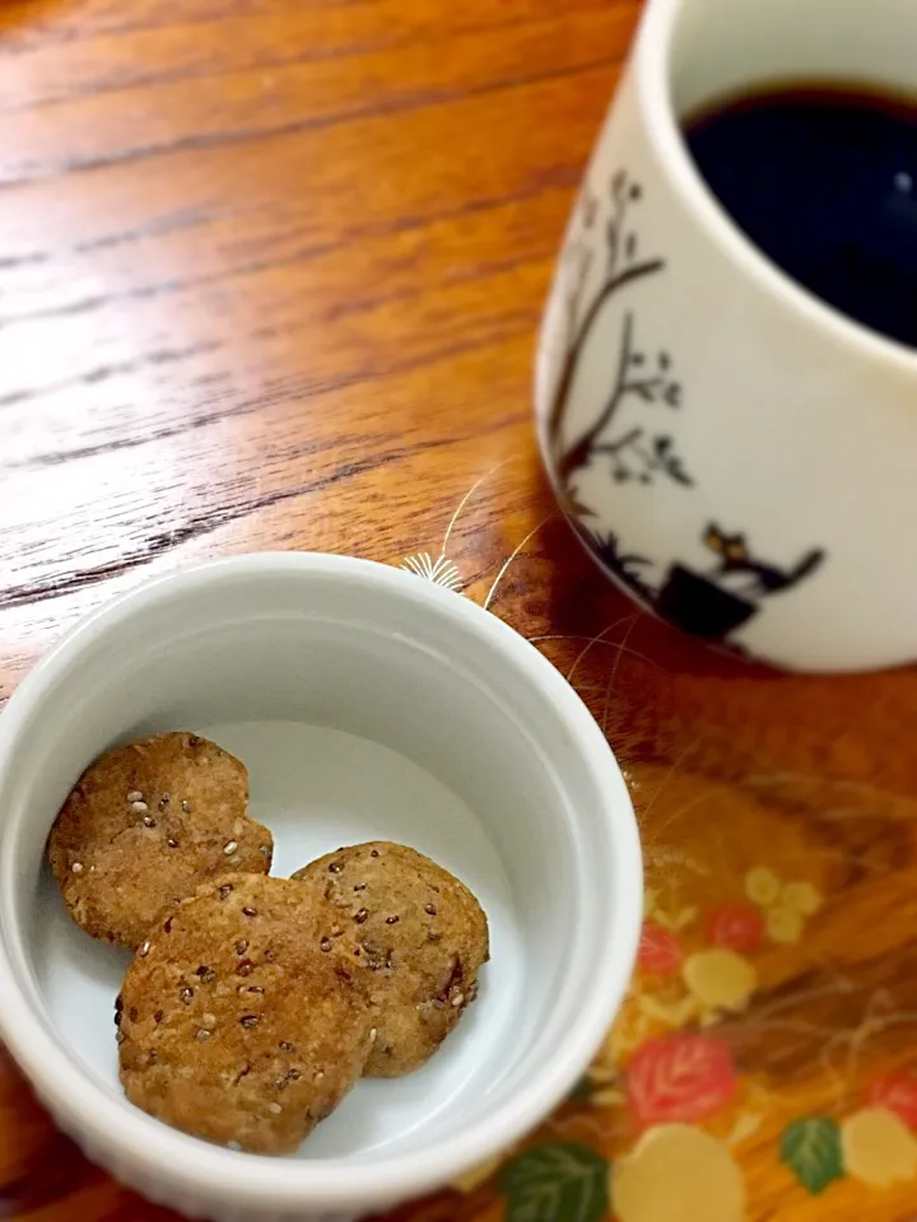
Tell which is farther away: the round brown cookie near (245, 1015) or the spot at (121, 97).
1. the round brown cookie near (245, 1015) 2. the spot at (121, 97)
2. the spot at (121, 97)
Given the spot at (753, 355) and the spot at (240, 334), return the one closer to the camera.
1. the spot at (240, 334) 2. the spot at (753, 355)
2. the spot at (753, 355)
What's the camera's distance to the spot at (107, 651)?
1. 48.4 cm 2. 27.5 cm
2. 27.5 cm
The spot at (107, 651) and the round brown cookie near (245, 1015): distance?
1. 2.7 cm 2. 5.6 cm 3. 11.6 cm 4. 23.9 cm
2. 5.6 cm
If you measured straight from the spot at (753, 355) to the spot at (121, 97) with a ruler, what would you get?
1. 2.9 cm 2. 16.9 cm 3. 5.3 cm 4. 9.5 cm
2. 16.9 cm
